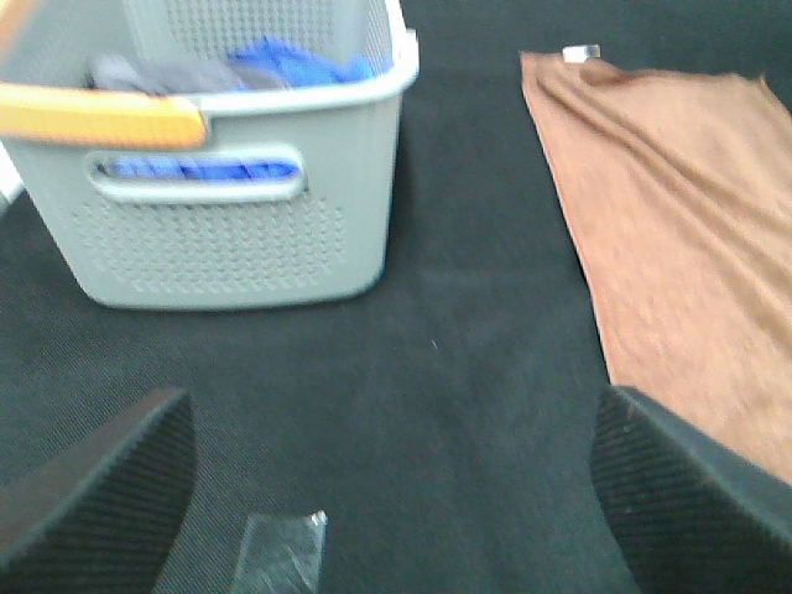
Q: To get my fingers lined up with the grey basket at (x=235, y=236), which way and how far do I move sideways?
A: Left: 101 mm
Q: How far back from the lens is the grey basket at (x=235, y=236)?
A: 408 mm
